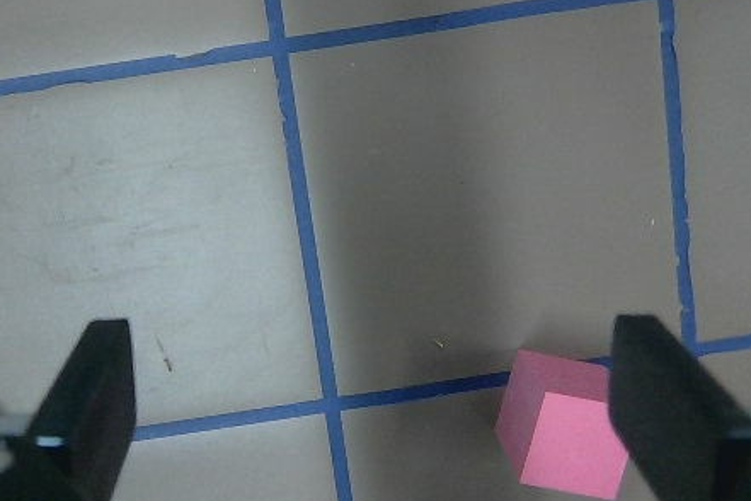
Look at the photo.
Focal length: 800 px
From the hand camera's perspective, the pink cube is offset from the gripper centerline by 19.9 centimetres down.
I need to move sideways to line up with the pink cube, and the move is 12.7 centimetres right.
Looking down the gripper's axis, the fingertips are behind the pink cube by 27.8 centimetres.
